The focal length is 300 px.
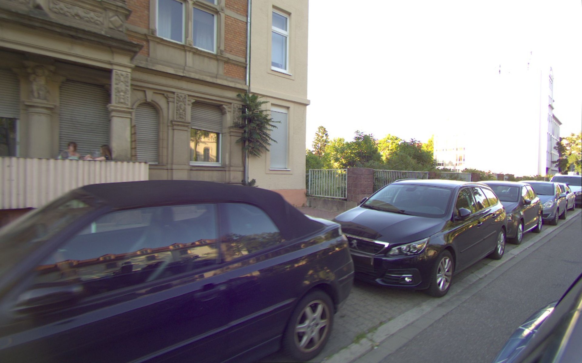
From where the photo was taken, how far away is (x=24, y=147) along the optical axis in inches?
284

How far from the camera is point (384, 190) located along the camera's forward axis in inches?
221

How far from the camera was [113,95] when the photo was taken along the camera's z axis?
24.1 ft

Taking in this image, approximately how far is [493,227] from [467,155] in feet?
233

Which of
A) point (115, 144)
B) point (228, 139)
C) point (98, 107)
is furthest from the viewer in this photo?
point (228, 139)

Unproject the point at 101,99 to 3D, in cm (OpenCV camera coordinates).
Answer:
(-522, -214, 846)

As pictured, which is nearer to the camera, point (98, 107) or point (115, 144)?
point (115, 144)

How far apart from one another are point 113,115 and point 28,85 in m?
2.06

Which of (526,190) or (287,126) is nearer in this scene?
(526,190)

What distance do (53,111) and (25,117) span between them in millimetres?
565

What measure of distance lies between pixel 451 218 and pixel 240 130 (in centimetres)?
794

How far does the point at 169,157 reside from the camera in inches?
367

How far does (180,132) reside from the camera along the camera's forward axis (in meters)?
9.42

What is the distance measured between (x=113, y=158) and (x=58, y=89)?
8.00ft

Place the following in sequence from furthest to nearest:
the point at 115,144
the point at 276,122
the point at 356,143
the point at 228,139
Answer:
the point at 356,143 > the point at 276,122 > the point at 228,139 > the point at 115,144

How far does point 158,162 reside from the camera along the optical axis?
932 centimetres

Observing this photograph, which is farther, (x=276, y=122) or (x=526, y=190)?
(x=276, y=122)

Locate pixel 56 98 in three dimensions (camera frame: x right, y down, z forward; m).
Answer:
(-5.79, -1.92, 7.55)

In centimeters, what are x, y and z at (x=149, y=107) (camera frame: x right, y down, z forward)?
(-424, -209, 929)

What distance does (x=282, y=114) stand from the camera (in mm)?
12090

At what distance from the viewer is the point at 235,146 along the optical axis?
10637 millimetres

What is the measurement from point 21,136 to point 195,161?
4.48 metres

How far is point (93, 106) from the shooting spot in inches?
329
